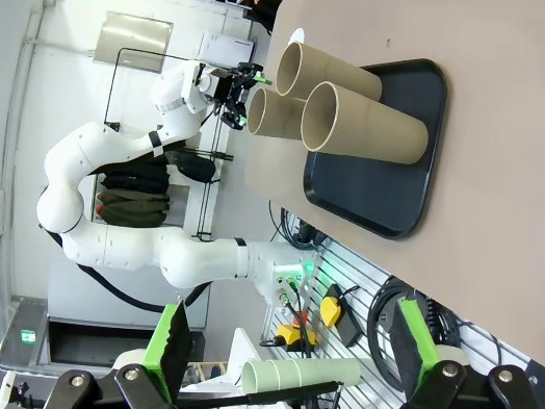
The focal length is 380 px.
Q: Suppose one were moved onto the camera's line of sight to the other, both keeping their distances. Which of the cup or the tan tumbler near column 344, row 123 would be blocked?
[A] the tan tumbler
[B] the cup
A: [B]
Q: If the black tray near column 379, row 196 were knocked straight sideways toward the closer of the photo's left and right edges, which edge would it head for, left or right?
[A] right
[B] left
A: [A]
Q: A card covers exactly one half of the image, left or right. Which half must it be if the part of the black tray near column 379, row 196 is showing?
[A] right
[B] left
A: [B]
